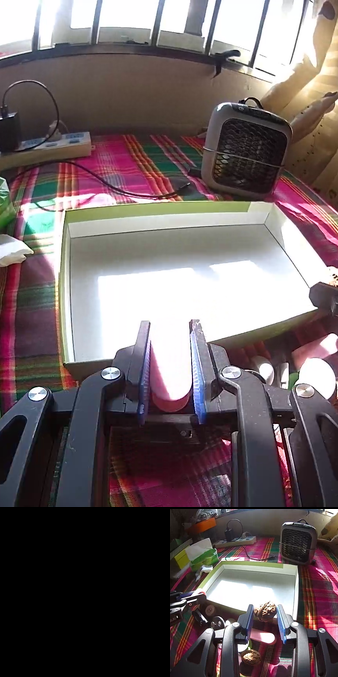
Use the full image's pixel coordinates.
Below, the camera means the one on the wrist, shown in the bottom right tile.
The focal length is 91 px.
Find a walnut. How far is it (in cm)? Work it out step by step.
Pixel: (265, 612)
Endpoints: (256, 617), (276, 606)
Span in the image = √((276 − 256)² + (617 − 606)²) = 23 px
Physical span ≈ 2.7 cm
Distance from the camera = focal length × physical span / span in the image = 91 × 2.7 / 23 = 10.7 cm
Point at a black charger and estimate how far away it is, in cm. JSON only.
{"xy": [229, 533], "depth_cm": 43.2}
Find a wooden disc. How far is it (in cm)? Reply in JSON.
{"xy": [210, 610], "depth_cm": 16.8}
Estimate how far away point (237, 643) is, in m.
0.062
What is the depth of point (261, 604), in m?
0.113
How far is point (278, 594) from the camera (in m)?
0.207
